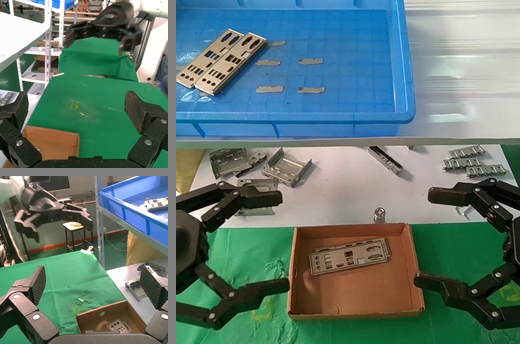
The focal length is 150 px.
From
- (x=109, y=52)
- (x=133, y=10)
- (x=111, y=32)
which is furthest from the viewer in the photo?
(x=109, y=52)

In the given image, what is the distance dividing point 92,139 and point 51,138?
0.146 meters

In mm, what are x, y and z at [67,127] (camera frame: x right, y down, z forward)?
(-66, 164, 572)

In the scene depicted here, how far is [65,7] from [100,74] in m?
0.681

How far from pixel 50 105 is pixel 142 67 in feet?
5.423

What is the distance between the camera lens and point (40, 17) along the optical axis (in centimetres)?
512.2

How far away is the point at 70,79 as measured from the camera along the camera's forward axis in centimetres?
87.7

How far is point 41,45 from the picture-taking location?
1.657 m

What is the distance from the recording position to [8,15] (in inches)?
26.54

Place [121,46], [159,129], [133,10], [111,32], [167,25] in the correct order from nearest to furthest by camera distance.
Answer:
[159,129], [121,46], [111,32], [133,10], [167,25]

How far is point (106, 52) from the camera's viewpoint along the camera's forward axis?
1.417 m

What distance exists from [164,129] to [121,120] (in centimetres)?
56.8

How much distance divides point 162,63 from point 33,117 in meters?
2.130

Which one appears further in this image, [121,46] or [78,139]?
[78,139]

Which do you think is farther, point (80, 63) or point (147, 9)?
point (80, 63)

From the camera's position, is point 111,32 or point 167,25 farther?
point 167,25

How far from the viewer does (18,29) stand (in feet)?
1.869

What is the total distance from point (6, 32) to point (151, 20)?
159.9cm

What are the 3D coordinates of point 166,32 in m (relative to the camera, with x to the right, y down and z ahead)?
(0.904, -0.569, 1.810)

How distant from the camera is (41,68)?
77.16 inches

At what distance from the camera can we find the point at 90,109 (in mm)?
680

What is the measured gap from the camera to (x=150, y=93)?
85.1cm

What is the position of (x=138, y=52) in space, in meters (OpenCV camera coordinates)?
(0.656, -0.379, 1.961)
